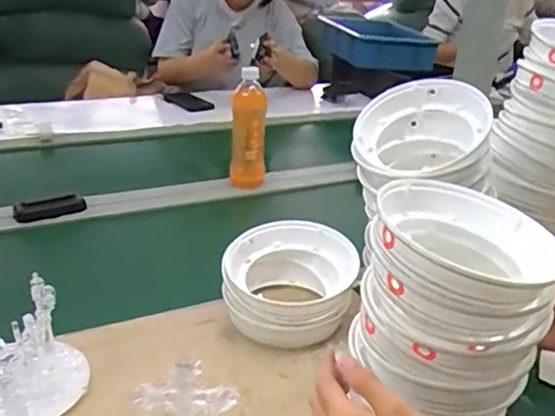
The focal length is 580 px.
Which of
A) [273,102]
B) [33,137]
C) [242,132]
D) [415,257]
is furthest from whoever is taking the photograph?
[273,102]

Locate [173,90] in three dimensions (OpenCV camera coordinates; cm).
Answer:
(-30.2, -34.3, 168.8)

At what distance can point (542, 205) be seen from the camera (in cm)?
72.2

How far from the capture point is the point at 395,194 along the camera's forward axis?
520 mm

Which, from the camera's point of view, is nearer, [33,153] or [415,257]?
[415,257]

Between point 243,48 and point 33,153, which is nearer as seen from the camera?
point 33,153

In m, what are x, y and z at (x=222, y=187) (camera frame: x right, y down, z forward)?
(-0.103, -0.038, 1.085)

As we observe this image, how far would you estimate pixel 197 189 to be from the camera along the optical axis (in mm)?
1074

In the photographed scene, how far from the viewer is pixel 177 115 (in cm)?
149.7

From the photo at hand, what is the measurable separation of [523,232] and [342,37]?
1279 mm

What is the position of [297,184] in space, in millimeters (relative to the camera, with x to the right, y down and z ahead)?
(38, -46, 1118)

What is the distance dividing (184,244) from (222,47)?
604mm

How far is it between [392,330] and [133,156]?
959 millimetres

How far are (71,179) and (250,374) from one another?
0.79m

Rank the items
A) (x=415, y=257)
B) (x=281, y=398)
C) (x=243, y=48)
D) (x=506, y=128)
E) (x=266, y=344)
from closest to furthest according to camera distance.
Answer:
(x=415, y=257) → (x=281, y=398) → (x=266, y=344) → (x=506, y=128) → (x=243, y=48)

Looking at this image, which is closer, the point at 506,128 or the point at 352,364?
the point at 352,364

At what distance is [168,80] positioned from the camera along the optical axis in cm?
164.1

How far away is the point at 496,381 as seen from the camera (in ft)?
1.61

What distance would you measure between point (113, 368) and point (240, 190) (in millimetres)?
516

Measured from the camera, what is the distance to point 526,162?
748mm

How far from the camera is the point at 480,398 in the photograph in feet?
1.63

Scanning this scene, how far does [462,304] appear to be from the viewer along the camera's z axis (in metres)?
0.44

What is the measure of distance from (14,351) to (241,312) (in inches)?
9.17
